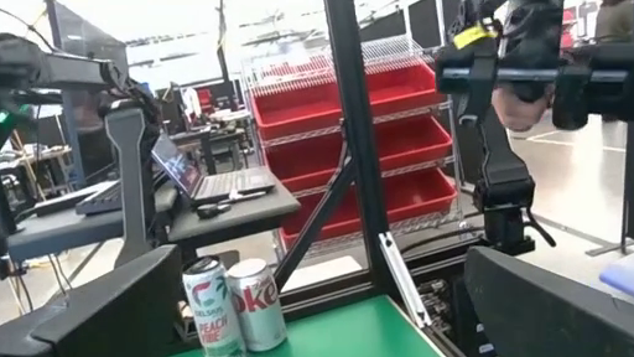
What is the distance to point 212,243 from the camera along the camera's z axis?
3.363 feet

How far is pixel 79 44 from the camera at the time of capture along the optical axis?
94.1 centimetres

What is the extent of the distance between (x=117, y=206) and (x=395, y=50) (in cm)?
225.7

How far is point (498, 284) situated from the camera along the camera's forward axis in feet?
0.311

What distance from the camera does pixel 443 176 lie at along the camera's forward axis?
281.3cm

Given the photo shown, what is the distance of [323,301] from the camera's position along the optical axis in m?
0.657

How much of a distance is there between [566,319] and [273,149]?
2.571m

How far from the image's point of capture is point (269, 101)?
2663mm

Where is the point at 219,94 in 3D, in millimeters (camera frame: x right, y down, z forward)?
(-995, -849, 4050)

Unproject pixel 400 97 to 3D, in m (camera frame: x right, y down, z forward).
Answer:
(0.513, -0.502, 2.552)

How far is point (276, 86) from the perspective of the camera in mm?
2670

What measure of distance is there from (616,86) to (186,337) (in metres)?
0.646

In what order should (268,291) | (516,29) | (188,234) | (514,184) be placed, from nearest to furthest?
(516,29), (268,291), (514,184), (188,234)

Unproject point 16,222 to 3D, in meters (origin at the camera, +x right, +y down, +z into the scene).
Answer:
(-0.804, 0.117, 1.008)

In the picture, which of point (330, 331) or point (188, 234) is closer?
point (330, 331)

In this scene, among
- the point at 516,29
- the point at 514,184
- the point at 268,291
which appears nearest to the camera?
the point at 516,29

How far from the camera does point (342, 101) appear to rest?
61.0 cm

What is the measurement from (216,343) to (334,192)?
279 mm

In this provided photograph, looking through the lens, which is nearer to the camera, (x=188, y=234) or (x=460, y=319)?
(x=460, y=319)

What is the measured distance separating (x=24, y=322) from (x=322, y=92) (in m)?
2.736

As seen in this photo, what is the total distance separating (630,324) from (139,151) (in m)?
0.633

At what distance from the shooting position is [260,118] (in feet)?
8.504
